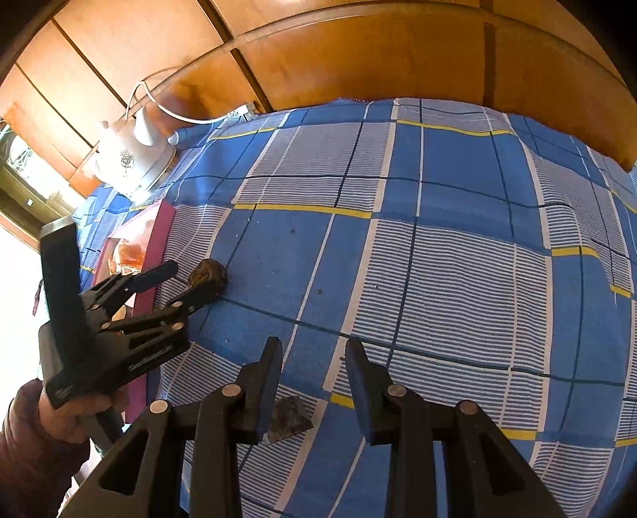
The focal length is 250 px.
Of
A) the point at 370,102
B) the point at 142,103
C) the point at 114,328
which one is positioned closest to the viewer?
the point at 114,328

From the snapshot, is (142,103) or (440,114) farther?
(142,103)

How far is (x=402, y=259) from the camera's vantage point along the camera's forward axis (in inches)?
7.44

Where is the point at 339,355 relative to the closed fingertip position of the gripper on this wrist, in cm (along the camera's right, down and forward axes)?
(1.8, 2.1, 4.6)

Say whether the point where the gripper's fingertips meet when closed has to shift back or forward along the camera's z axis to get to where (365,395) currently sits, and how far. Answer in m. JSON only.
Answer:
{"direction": "back", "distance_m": 0.051}

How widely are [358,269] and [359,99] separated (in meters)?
0.311

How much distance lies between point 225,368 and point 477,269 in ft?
0.755

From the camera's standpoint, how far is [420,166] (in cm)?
21.7

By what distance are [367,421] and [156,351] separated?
0.438 feet

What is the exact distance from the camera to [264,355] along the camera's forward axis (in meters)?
0.099

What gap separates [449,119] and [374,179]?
15.6cm

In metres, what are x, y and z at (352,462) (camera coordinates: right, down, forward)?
(0.028, 0.130, 0.136)

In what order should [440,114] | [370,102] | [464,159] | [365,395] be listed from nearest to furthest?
[365,395] → [464,159] → [440,114] → [370,102]

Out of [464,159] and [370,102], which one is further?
[370,102]

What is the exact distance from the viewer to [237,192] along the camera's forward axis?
28.7 centimetres

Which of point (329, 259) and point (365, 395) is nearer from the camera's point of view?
point (365, 395)

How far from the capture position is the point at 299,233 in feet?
0.757

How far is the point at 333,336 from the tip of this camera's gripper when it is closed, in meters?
0.056

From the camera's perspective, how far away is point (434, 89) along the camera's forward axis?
0.251m

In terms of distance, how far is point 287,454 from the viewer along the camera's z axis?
15.1cm

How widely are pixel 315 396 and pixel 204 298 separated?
11.9cm

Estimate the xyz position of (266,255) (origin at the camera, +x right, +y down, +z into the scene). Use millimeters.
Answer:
(-45, -22, 233)

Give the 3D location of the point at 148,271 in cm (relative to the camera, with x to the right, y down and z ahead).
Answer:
(-16.3, -0.6, 20.3)

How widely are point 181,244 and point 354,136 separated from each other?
255mm

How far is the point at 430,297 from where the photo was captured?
17.0cm

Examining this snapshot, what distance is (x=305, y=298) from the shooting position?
0.202 m

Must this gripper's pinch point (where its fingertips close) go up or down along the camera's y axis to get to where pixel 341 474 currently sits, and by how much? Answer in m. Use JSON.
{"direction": "down", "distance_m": 0.104}
